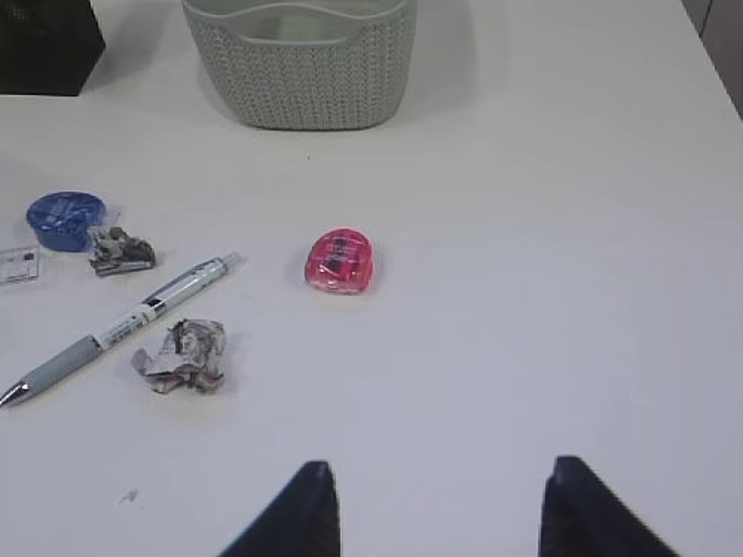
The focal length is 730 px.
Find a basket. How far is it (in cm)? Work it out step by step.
Pixel: (311, 64)
Endpoints: (204, 64), (407, 64)
Apparent size = 407 - 204 = 203 px
Real size ≈ 13.5 cm
Depth = focal length * real size / apparent size = 730 * 13.5 / 203 = 48.5 cm
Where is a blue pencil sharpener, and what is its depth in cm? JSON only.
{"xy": [63, 217], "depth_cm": 44.3}
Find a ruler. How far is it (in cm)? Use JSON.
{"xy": [17, 265], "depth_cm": 43.0}
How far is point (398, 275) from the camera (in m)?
0.44
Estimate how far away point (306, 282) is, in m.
0.44
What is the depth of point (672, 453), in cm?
37.0
